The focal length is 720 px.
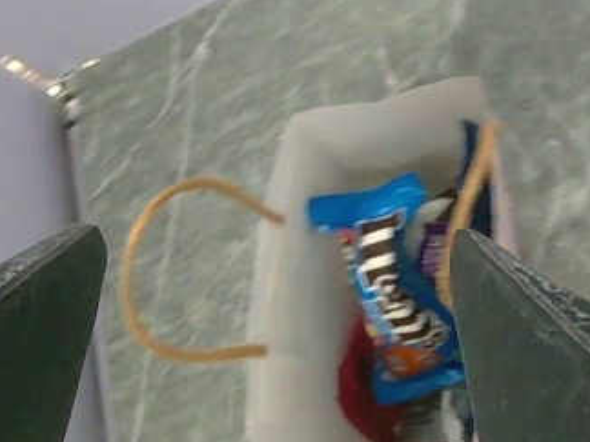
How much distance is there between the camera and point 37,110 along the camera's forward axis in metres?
0.663

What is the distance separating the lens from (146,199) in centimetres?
59.5

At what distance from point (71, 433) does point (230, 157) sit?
0.790ft

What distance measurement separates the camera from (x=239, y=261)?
54.5 cm

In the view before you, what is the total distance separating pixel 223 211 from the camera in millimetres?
562

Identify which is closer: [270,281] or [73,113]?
[270,281]

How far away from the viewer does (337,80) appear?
554 mm

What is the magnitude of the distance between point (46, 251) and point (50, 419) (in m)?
0.028

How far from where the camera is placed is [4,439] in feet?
0.345

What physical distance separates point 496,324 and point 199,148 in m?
0.495

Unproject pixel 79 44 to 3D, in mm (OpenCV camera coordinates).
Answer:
(-200, -164, 650)

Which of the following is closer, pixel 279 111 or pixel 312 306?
pixel 312 306

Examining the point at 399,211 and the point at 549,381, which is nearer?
the point at 549,381

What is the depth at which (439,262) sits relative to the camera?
0.349 m

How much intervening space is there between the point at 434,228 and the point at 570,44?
22.1 cm

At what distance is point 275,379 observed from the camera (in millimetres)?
309

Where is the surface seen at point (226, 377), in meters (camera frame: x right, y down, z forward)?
(-0.049, 0.111, 0.523)

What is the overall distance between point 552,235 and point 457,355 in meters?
0.137

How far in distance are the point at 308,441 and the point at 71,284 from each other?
0.688 feet

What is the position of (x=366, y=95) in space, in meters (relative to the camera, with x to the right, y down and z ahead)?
(0.055, -0.096, 0.541)

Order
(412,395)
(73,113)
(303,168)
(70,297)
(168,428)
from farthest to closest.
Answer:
(73,113) → (168,428) → (412,395) → (303,168) → (70,297)

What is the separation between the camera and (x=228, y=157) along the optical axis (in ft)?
1.885

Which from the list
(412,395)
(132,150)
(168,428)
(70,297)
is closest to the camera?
(70,297)
